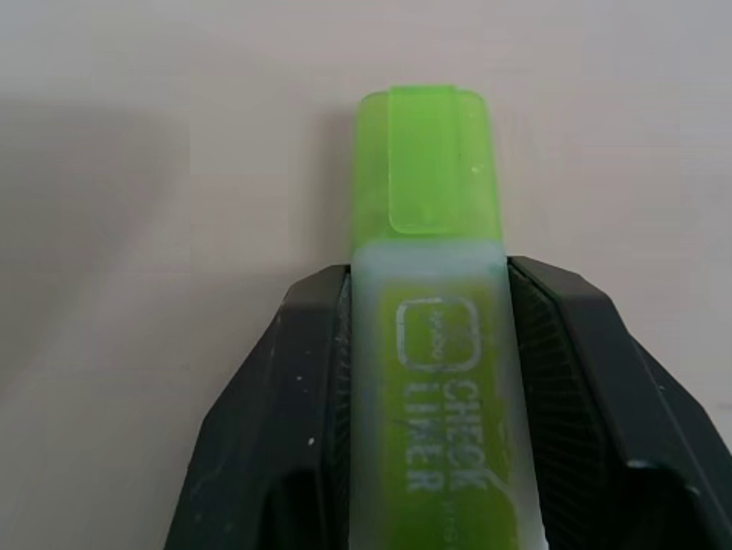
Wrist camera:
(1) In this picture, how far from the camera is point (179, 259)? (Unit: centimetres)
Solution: 10.6 centimeters
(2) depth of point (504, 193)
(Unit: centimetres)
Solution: 11.5 centimeters
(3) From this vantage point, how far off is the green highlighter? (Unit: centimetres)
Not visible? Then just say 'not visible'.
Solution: 8.3 centimeters
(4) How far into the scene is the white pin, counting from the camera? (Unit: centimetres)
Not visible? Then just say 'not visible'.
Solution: not visible
